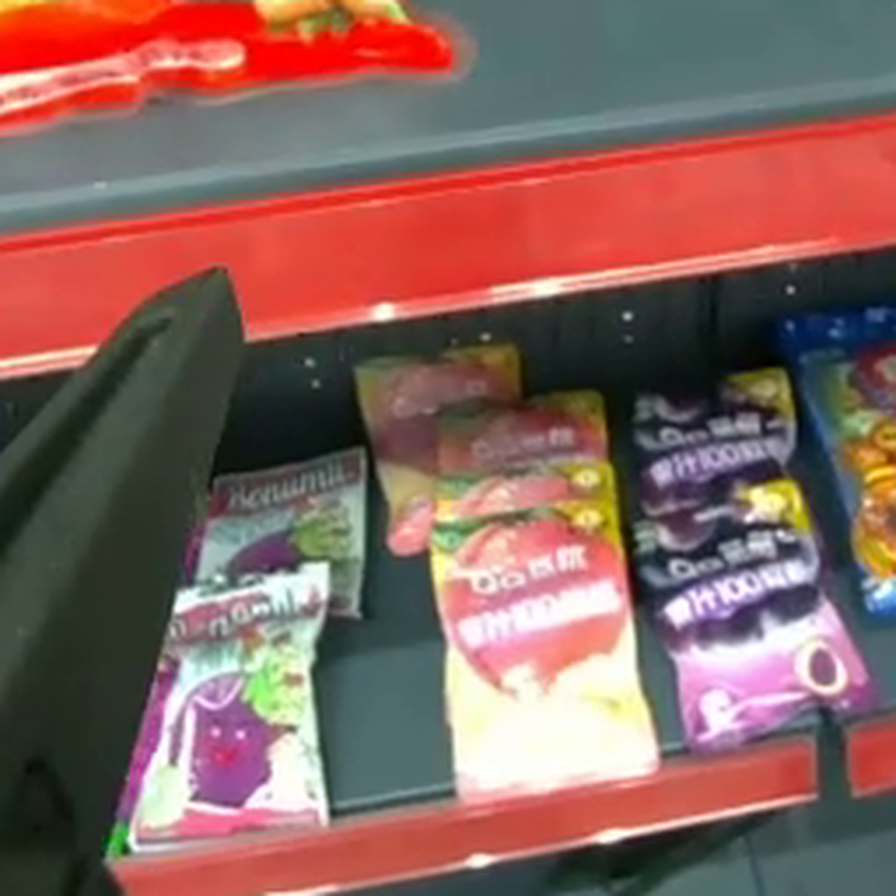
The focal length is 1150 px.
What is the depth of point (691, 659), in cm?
64.3
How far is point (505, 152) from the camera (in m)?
0.330
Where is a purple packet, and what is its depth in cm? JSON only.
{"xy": [712, 435], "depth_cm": 75.2}
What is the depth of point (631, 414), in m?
0.775
